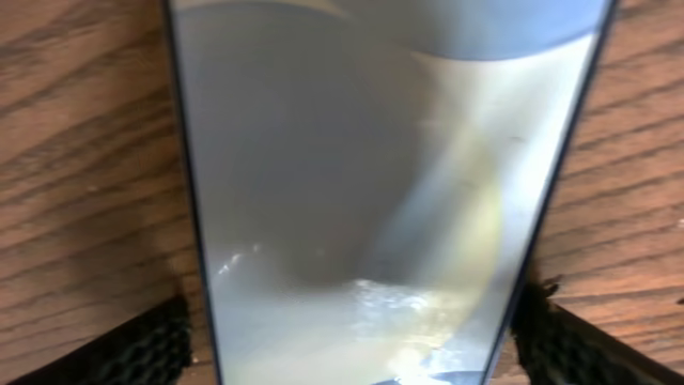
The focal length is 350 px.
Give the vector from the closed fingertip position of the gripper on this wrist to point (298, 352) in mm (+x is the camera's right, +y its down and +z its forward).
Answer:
(-11, 11, 1)

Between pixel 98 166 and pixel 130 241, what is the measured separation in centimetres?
2.0

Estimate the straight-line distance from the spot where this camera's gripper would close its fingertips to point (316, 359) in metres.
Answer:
0.015

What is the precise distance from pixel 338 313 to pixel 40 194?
0.077 meters

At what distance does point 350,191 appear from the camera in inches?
2.98

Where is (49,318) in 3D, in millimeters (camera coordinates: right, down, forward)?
(-83, 36, 98)

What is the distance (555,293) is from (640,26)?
0.214 feet

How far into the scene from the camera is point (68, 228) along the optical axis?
85 mm

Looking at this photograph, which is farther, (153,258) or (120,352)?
(153,258)

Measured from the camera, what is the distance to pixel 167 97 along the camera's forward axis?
7.1 cm

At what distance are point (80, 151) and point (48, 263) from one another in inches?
1.41

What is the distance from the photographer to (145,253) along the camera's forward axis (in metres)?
0.088

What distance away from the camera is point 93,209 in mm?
83

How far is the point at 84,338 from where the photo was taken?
0.101 m

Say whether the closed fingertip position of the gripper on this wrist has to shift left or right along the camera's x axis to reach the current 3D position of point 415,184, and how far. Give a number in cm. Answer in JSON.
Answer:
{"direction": "right", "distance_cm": 1.7}

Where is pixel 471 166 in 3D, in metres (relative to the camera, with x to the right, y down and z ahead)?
(0.027, -0.006, 0.073)

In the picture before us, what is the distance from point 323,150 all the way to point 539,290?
2.73 inches

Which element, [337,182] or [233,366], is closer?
[337,182]

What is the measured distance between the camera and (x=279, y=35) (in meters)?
0.063

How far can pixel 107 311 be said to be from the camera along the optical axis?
3.81 inches

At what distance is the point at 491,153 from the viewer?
7.2 cm

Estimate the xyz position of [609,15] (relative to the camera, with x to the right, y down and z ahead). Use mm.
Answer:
(50, -33, 64)

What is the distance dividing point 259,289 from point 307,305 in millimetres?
13

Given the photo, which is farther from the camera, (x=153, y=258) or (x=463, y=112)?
(x=153, y=258)
